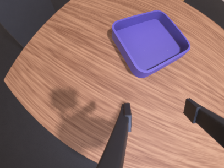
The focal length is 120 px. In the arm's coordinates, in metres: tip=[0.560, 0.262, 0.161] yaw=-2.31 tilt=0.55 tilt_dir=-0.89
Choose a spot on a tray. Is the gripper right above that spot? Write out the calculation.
Tray: at (149, 42)
Where the gripper would land: (132, 111)
Error right in the picture: about 0.056 m
Error up in the picture: about 0.189 m
Picture right, in the arm's axes = (cos(yaw), sin(yaw)) = (cos(-2.31), sin(-2.31)) = (-0.674, -0.739)
Picture up, in the arm's axes = (-sin(yaw), cos(yaw)) = (0.739, -0.674)
Move = error right * picture right + error up * picture up = 0.056 * (-0.674, -0.739) + 0.189 * (0.739, -0.674) = (0.102, -0.169) m
Target = tip + move = (0.560, 0.262) + (0.102, -0.169) = (0.662, 0.093) m
Distance to move = sqrt(0.102^2 + (-0.169)^2) = 0.197 m
Lined up (within 0.02 m)? 0.197 >= 0.02, so no
